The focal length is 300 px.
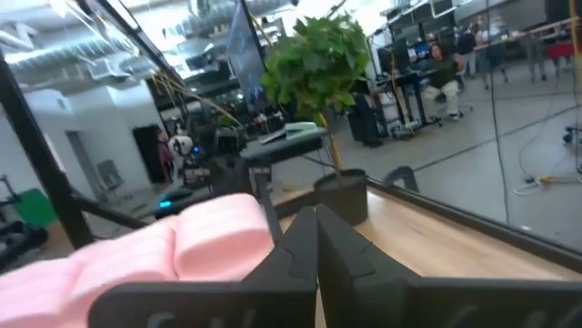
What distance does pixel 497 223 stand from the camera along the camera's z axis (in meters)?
0.458

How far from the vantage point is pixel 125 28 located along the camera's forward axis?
3.437 metres

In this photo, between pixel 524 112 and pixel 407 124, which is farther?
pixel 407 124

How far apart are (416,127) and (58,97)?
600.6cm

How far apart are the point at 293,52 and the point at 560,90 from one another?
5.281 metres

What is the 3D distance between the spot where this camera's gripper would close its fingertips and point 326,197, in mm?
516

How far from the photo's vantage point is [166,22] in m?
4.414

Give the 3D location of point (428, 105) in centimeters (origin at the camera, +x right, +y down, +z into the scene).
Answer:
(229.1, -97.7, 474.0)

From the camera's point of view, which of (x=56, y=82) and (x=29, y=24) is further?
(x=56, y=82)

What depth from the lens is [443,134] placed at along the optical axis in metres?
4.261

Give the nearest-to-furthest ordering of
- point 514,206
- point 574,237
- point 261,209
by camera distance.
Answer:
1. point 261,209
2. point 574,237
3. point 514,206

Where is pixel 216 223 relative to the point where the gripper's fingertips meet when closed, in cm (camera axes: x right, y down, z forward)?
(-8.0, 3.9, 18.1)

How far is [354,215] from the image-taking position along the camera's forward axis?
61.8 centimetres

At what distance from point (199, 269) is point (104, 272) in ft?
0.281

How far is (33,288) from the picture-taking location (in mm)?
271

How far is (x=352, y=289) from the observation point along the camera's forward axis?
6.1 cm

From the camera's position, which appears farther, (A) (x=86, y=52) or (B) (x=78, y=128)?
(B) (x=78, y=128)

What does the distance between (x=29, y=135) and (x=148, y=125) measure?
512.6 cm

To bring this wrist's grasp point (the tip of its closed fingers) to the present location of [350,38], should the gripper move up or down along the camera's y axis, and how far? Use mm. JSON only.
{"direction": "up", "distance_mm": 244}

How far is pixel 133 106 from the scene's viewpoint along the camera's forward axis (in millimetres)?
5214

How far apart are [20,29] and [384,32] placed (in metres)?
4.986

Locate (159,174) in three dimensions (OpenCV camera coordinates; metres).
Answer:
(-2.387, 0.165, 5.470)

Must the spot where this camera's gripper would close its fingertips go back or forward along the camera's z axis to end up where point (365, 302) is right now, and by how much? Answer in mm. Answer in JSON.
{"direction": "back", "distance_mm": 55}

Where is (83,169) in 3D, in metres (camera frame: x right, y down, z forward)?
(-3.676, 0.077, 5.241)

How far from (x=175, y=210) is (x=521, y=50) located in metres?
5.267

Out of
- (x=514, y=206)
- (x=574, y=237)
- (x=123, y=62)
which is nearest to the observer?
(x=574, y=237)

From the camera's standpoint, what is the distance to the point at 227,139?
2.075 feet
